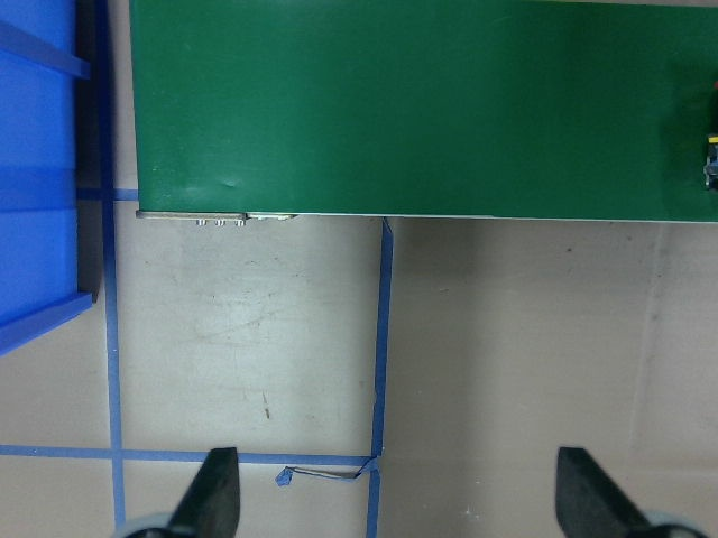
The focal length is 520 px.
### what is distance of the point at [626, 200] to the camera
In cm, please. Round it.
38

### what is distance of the point at [221, 62] to the camera
In cm, please. Round it.
36

### what is distance of the point at [636, 385] to the camera
In cm, please. Round it.
48

### what is distance of the point at [51, 462] to the camera
In cm, please. Round it.
48

### what is distance of the point at [439, 465] to the camera
In cm, please. Round it.
49

